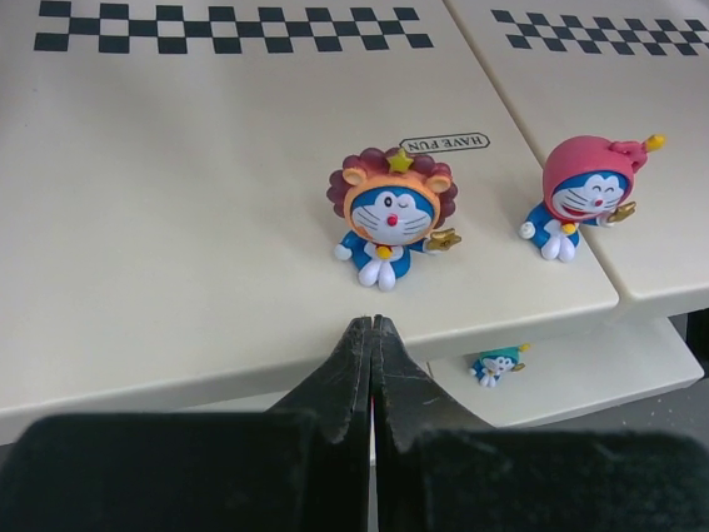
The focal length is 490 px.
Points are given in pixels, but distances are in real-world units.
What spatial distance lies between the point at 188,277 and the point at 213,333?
0.074 ft

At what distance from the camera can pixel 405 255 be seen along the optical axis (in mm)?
165

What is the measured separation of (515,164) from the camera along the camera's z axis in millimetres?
211

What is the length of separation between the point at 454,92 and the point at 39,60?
0.183m

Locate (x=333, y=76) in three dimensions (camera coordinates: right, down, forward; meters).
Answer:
(-0.010, -0.089, 0.230)

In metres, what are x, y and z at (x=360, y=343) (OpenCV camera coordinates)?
(0.002, 0.019, 0.120)

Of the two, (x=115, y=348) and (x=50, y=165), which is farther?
(x=50, y=165)

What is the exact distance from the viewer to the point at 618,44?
0.951 feet

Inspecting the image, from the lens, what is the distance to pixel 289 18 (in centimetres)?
25.1

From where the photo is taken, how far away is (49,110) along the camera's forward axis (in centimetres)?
19.2

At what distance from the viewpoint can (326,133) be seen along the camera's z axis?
0.683 ft

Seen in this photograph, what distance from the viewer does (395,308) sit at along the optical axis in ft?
0.533

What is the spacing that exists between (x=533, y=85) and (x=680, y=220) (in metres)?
0.098

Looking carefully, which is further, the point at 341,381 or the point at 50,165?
the point at 50,165

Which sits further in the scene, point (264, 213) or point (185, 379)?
point (264, 213)

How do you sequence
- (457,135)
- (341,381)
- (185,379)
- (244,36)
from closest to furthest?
(341,381) < (185,379) < (457,135) < (244,36)

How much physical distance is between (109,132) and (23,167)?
3.2cm

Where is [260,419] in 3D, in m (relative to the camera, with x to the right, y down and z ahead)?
(-0.007, 0.011, 0.034)

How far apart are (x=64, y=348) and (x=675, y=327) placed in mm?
486

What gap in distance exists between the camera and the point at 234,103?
211 mm

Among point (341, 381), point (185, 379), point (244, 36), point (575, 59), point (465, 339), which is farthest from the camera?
point (575, 59)

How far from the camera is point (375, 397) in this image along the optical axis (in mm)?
89

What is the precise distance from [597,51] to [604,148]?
163 mm
